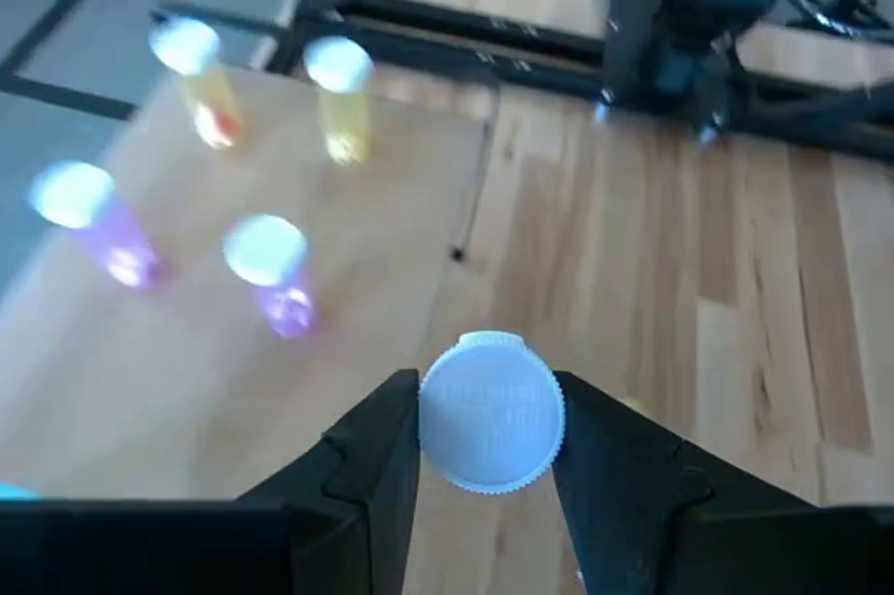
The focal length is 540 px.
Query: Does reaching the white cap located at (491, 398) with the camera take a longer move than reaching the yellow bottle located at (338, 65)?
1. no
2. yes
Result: 1
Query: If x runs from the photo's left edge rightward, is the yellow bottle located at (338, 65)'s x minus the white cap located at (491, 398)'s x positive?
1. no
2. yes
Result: 1
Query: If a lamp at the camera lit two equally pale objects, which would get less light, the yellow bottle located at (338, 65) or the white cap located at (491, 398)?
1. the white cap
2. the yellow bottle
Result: 2
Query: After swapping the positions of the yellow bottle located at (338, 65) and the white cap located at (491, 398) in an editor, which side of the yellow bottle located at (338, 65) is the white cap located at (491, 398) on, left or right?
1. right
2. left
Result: 2
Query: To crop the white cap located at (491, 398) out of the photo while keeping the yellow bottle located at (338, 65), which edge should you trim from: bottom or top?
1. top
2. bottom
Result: 2
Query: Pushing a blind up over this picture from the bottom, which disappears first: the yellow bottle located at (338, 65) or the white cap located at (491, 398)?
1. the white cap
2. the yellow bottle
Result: 1
